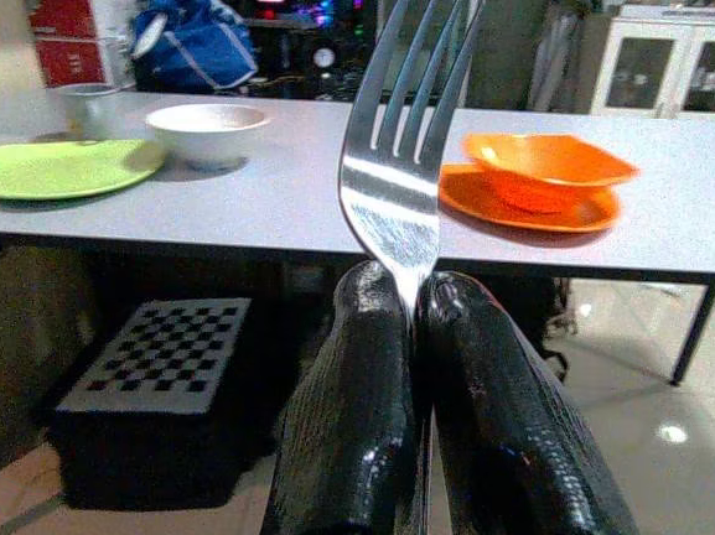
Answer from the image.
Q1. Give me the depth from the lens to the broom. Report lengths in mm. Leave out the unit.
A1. Broom not found.

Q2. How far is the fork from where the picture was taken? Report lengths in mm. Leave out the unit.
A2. 119

